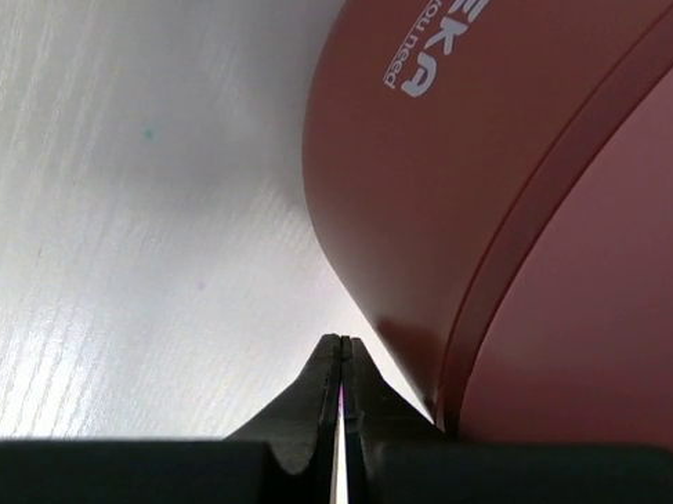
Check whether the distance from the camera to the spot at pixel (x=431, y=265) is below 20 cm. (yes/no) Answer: yes
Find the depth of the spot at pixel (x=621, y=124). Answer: around 6.8 cm
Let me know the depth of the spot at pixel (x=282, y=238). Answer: around 17.8 cm
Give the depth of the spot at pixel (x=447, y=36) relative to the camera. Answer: around 10.1 cm
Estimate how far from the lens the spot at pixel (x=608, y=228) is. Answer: around 7.1 cm
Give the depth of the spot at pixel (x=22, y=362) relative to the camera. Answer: around 16.4 cm
